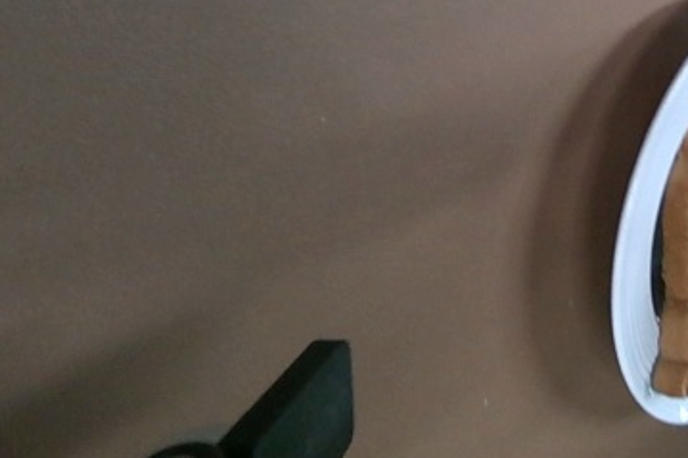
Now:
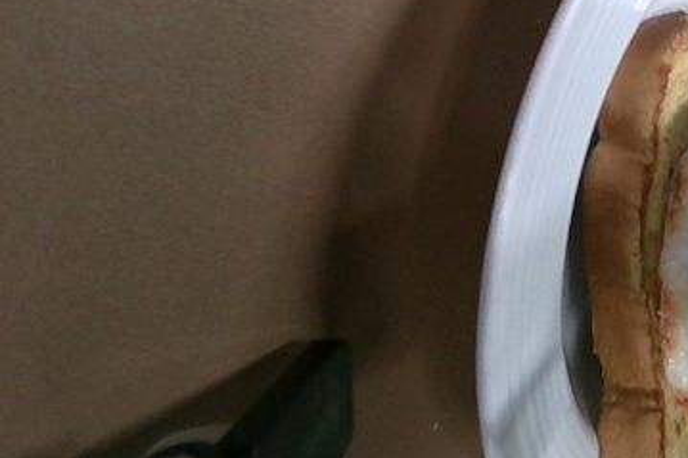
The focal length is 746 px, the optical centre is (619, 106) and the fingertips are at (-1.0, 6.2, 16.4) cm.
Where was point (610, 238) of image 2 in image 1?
[679, 210]
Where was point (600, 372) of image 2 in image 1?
[664, 289]
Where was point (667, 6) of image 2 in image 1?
out of view
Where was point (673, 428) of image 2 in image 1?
out of view
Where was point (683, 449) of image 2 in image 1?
out of view
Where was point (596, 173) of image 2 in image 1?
[675, 175]
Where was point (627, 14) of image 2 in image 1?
out of view
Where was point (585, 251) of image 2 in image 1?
[665, 218]
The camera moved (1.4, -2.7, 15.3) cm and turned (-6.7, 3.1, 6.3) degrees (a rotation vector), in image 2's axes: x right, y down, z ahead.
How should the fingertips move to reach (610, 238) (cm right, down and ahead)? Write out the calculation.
Same point in image 1: (679, 210)
Lens distortion: small
Without the rotation = (679, 210) rotated by (6.7, -3.1, -6.3) degrees = (644, 117)
Shift in y = 117 − 238 = -121 px
Pixels from centre = 117 − 106 = 11 px
Depth = (focal length × move down − pixels from centre × move ahead) / shift = (746 × (-2.7) − 11 × 15.3) / (-121) = (-2014.2 − 168.3) / (-121) = -2182.5 / (-121) = 18.0 cm
Right of the camera = (x − centre x) × depth / focal length = (610 − 619) × 18.0 / 746 = -0.2 cm
Down from the camera = (y − centre y) × depth / focal length = (238 − 106) × 18.0 / 746 = 3.2 cm
Offset = (right, down, depth) − fingertips = (-0.2, 3.2, 18.0) − (-1.0, 6.2, 16.4) = (0.8, -3.0, 1.6) cm
Between the fingers? no
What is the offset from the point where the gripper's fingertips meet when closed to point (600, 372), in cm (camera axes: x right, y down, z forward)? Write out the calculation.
Same point in image 1: (664, 289)
Lens distortion: small
Without the rotation = (664, 289) rotated by (6.7, -3.1, -6.3) degrees = (638, 195)
Shift in y = 195 − 372 = -177 px
Pixels from centre = 195 − 106 = 89 px
Depth = (focal length × move down − pixels from centre × move ahead) / shift = (746 × (-2.7) − 89 × 15.3) / (-177) = (-2014.2 − 1361.7) / (-177) = -3375.9 / (-177) = 19.1 cm
Right of the camera = (x − centre x) × depth / focal length = (600 − 619) × 19.1 / 746 = -0.5 cm
Down from the camera = (y − centre y) × depth / focal length = (372 − 106) × 19.1 / 746 = 6.8 cm
Offset = (right, down, depth) − fingertips = (-0.5, 6.8, 19.1) − (-1.0, 6.2, 16.4) = (0.5, 0.6, 2.7) cm
Between the fingers? no
